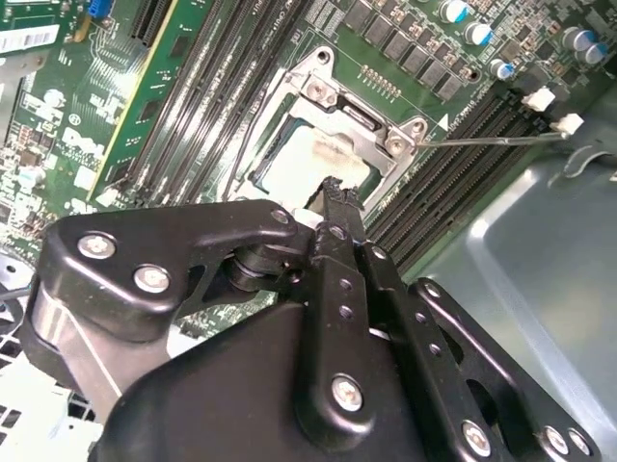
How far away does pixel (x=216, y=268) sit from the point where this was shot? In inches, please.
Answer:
Around 3.8 in.
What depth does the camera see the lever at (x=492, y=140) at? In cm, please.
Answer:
Around 18.5 cm.
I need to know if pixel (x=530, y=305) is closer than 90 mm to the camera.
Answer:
No.
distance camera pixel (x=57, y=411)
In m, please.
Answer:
Around 0.233 m.
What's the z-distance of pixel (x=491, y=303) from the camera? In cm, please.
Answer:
Around 18.0 cm.
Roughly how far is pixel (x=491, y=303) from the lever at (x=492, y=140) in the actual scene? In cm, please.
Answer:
Around 7.9 cm.
